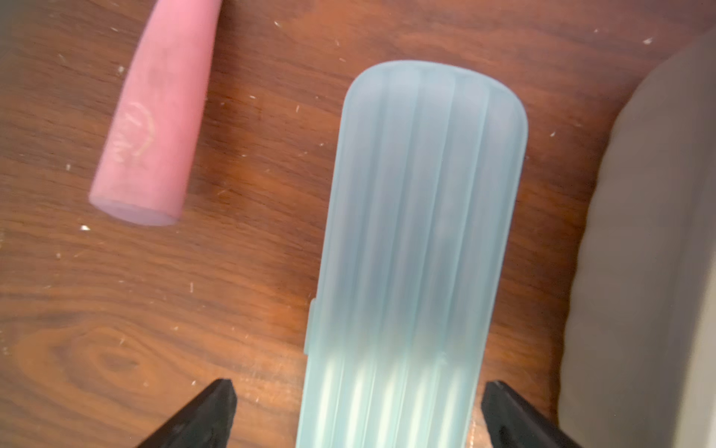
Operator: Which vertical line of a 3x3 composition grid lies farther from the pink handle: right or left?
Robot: right
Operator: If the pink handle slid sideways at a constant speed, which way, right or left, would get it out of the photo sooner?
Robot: left
